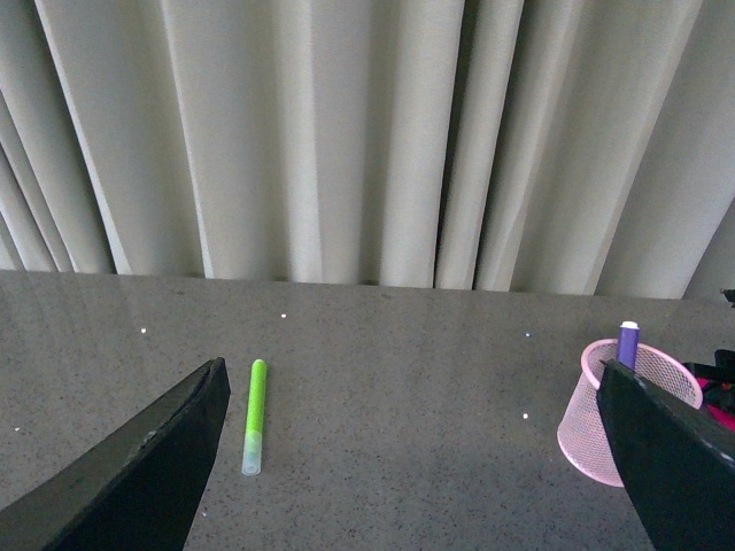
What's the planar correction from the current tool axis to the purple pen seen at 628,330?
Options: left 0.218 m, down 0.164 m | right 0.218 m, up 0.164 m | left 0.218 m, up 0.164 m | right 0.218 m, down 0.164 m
right 0.218 m, down 0.164 m
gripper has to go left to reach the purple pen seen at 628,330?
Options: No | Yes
No
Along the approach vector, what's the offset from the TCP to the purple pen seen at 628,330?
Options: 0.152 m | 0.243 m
0.243 m
